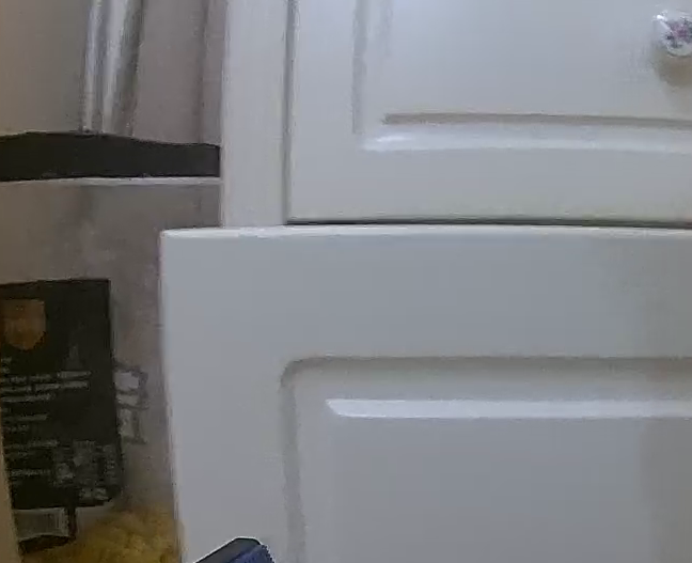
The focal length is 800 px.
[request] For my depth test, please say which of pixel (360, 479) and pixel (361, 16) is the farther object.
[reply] pixel (361, 16)
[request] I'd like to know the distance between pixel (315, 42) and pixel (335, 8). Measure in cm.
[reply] 2.1
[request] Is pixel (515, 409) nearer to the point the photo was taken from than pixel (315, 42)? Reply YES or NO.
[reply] YES.
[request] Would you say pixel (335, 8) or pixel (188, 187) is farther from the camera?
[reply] pixel (188, 187)
